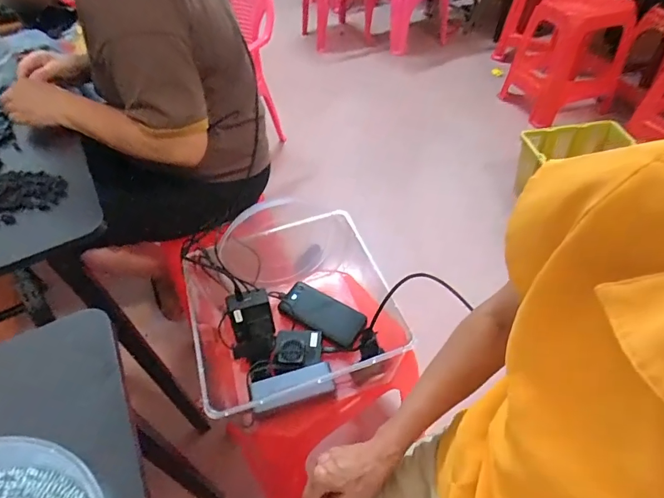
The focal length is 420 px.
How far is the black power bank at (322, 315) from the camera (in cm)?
76.8
